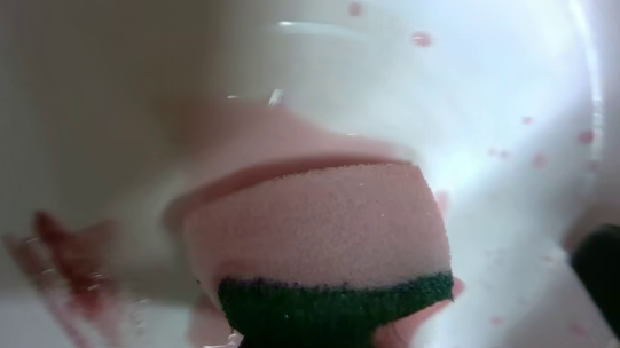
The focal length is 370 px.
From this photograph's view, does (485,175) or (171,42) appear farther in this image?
(485,175)

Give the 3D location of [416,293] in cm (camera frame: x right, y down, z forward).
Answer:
(2.1, 2.4, 7.3)

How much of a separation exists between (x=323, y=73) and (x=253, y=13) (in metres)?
0.02

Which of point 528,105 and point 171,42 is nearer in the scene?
point 171,42

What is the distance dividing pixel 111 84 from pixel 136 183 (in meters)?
0.02

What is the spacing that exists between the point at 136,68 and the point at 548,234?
0.11 meters

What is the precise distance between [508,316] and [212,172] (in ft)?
0.34

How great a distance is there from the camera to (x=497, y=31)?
0.256 feet

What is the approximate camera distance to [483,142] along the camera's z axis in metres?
0.09

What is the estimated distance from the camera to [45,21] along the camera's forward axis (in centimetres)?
5.5

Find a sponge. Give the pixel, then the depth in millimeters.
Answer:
(321, 227), 71 millimeters

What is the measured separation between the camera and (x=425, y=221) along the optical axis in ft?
0.27

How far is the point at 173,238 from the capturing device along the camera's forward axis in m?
0.08

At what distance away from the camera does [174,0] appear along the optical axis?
0.06 metres

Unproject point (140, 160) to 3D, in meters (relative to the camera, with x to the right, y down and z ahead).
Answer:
(-0.032, -0.002, 0.069)

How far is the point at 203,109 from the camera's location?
0.224 ft

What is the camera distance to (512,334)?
0.12 meters
